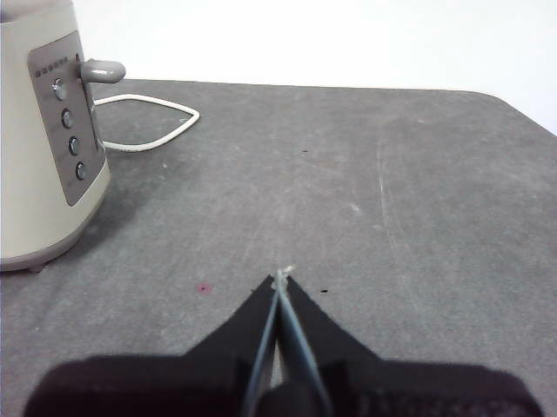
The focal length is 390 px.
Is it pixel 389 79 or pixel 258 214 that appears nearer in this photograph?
pixel 258 214

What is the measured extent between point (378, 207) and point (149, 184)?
238mm

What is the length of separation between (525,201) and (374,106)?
0.307 metres

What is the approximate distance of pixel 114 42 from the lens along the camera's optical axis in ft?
2.264

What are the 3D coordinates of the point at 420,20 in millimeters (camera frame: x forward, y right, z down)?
(665, 228, -316)

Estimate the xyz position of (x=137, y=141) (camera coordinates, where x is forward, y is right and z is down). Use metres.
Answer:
(0.500, -0.187, -0.084)

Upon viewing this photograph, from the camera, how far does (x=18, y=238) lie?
0.877 feet

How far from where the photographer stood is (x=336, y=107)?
2.106 ft

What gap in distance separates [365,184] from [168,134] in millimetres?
269

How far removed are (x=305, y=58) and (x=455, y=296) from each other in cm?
54.0

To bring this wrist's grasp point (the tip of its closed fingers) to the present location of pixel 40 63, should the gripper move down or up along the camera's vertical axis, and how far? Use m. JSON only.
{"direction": "up", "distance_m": 0.117}

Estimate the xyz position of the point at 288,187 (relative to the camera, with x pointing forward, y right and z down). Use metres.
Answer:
(0.421, 0.003, -0.022)

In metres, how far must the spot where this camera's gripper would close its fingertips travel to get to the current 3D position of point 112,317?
0.181

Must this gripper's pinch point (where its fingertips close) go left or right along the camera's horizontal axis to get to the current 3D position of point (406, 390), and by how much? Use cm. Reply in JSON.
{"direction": "right", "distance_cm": 1.7}

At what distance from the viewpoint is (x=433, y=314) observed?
0.920 feet

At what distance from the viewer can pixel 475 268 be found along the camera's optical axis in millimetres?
324

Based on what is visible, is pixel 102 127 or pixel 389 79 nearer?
pixel 102 127

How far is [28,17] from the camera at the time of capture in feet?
0.770

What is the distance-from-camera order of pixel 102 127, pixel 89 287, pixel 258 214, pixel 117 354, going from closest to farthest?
pixel 117 354
pixel 89 287
pixel 258 214
pixel 102 127

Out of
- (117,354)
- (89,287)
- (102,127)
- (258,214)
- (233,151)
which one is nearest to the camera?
(117,354)

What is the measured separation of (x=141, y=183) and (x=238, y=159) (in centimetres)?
11.6

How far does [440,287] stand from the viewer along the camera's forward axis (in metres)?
0.304

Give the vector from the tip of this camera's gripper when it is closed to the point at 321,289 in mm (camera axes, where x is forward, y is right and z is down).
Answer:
(162, 27, 36)

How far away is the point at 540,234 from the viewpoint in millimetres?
366

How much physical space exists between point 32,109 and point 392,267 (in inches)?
11.01

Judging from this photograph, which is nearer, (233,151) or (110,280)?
(110,280)

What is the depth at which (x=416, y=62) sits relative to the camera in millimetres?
708
